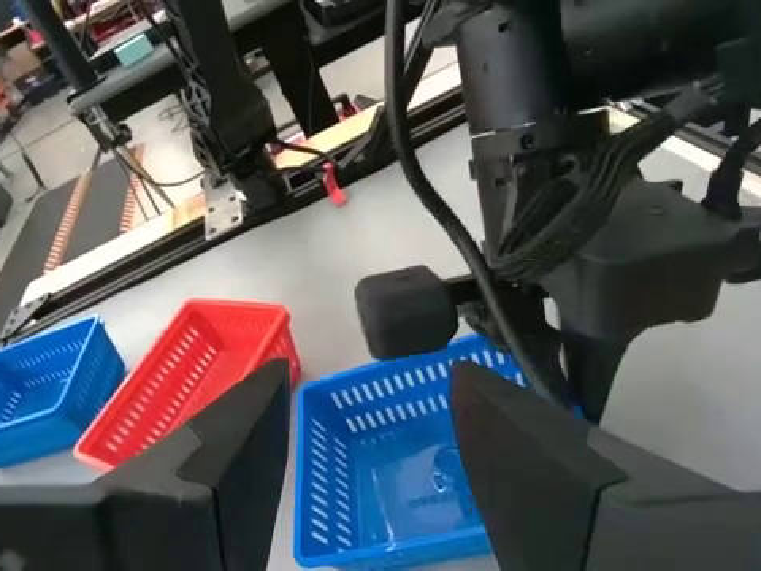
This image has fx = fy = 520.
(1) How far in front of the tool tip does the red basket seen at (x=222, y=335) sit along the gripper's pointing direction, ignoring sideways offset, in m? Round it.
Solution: The along-axis distance from the fingertips to the red basket seen at (x=222, y=335) works out to 0.31 meters.
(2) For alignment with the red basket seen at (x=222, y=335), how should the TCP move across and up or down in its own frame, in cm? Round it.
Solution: The sideways and vertical offset from the gripper's axis to the red basket seen at (x=222, y=335) is 10 centimeters left and 13 centimeters down.
